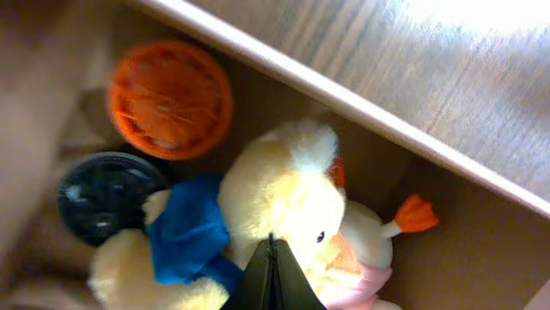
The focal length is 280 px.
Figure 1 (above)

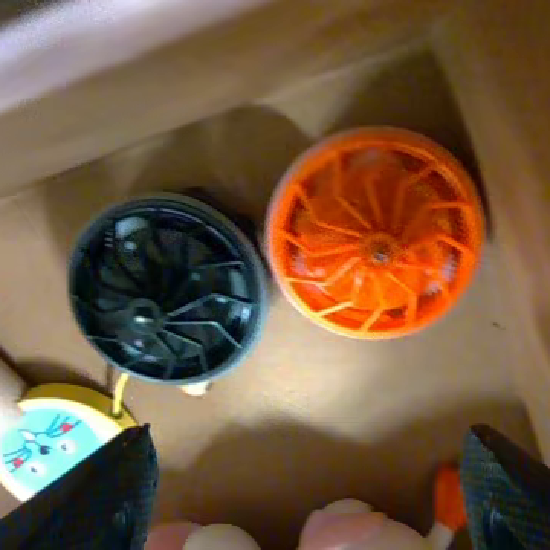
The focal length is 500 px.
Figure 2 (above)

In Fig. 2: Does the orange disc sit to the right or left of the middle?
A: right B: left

A

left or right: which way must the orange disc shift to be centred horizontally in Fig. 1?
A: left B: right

B

